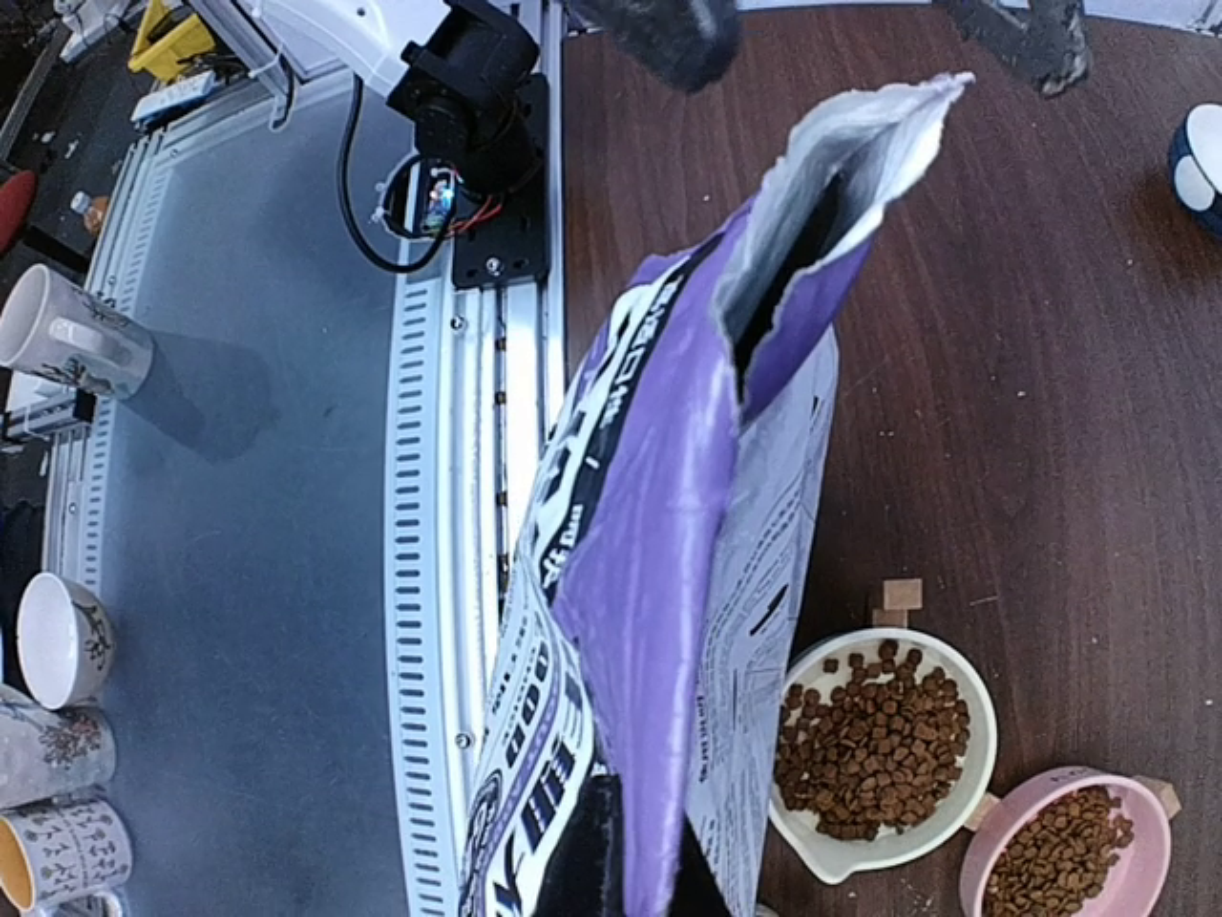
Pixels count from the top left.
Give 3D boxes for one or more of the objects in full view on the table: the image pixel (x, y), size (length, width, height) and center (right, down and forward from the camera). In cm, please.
- white bowl: [823, 667]; [12.9, 11.9, 6.1]; [14.5, 15.4, 29.7] cm

